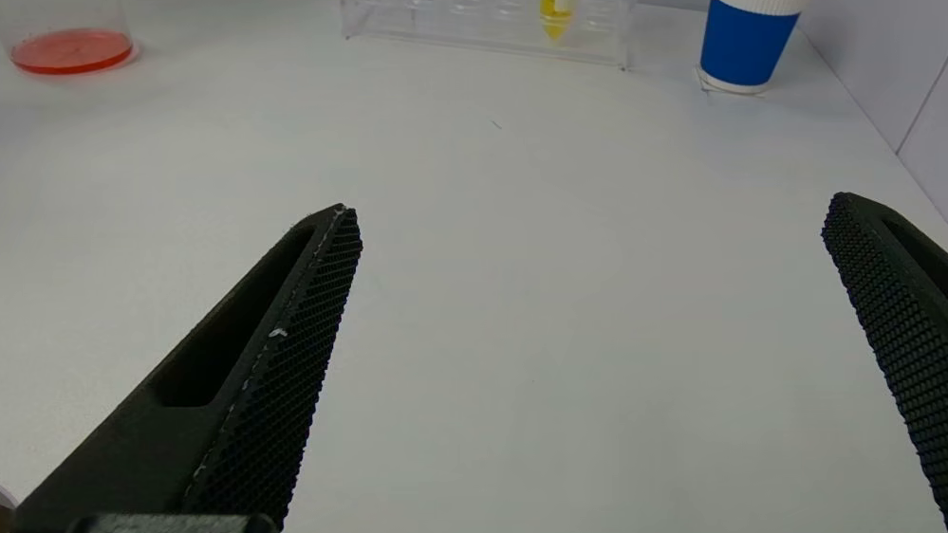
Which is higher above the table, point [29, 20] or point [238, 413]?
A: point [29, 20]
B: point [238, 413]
B

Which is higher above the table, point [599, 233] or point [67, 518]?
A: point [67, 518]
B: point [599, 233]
A

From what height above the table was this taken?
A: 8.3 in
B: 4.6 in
A

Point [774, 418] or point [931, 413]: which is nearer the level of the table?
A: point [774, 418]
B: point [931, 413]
A

